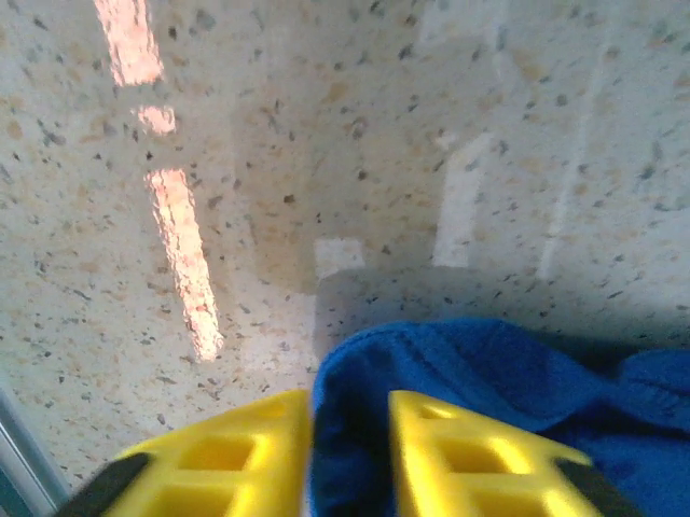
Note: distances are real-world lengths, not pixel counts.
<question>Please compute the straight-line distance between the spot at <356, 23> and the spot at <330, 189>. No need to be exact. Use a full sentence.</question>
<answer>The direct distance between the spot at <356, 23> and the spot at <330, 189> works out to 33 mm.</answer>
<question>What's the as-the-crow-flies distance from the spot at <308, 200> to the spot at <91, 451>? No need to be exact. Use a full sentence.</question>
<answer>The real-world distance between the spot at <308, 200> and the spot at <91, 451> is approximately 118 mm.</answer>
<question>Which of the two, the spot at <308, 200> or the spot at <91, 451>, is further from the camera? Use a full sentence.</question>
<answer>Looking at the spot at <308, 200> and the spot at <91, 451>, the one further back is the spot at <91, 451>.</answer>
